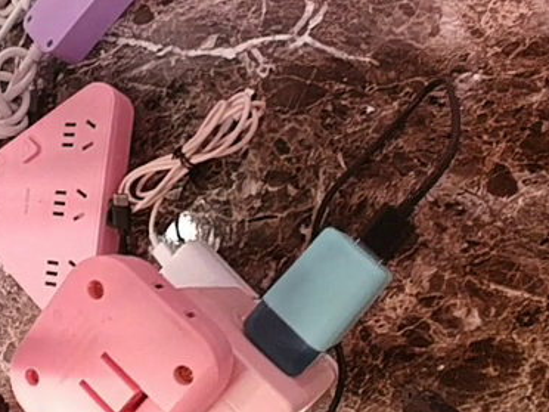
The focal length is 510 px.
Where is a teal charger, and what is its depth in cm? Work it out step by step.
Position in the image: (338, 279)
Endpoints: (267, 356), (364, 249)
Span in the image = √((364 − 267)² + (356 − 249)²) = 144 px
Real span ≈ 4.5 cm
Depth = focal length × real span / span in the image = 510 × 4.5 / 144 = 15.9 cm
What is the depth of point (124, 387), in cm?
13.7
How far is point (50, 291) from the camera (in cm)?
28.1
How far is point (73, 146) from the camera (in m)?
0.297
